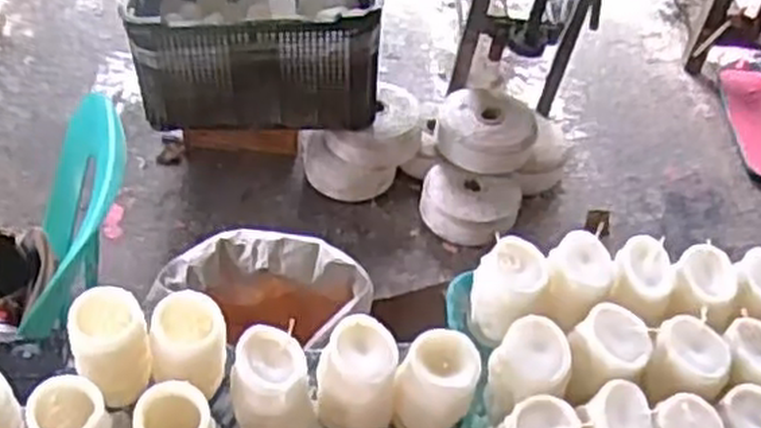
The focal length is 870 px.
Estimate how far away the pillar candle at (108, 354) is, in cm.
75.1
